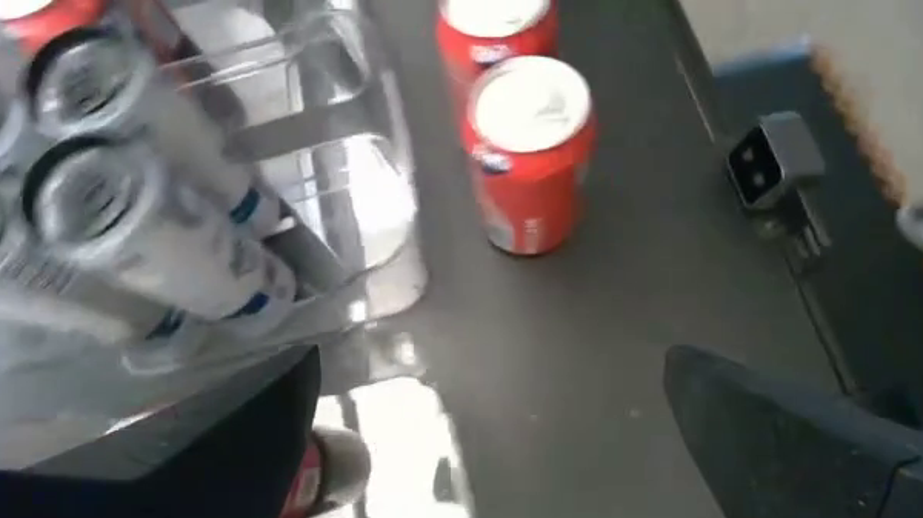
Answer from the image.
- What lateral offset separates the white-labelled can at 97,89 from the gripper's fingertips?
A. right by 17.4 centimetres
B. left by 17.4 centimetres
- B
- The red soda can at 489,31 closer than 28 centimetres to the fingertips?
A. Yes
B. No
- A
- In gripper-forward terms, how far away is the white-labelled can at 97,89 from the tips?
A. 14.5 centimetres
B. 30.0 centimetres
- A
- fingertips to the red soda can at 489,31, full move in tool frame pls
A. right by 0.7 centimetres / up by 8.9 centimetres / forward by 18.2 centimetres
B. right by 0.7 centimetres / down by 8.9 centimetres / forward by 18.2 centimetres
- A
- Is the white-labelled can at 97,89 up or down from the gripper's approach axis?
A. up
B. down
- A
